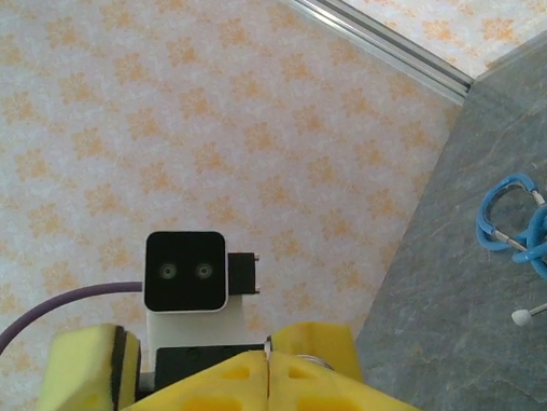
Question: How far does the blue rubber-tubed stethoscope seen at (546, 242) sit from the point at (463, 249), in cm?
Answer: I get 16.1 cm.

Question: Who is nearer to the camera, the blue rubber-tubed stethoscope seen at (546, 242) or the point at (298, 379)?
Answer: It's the point at (298, 379).

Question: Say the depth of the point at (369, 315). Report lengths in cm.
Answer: About 64.9 cm from the camera.

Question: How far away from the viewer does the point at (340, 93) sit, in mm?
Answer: It's about 758 mm away.

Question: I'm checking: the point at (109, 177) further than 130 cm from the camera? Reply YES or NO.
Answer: NO

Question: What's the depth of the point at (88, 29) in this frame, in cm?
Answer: It's roughly 70.2 cm from the lens.

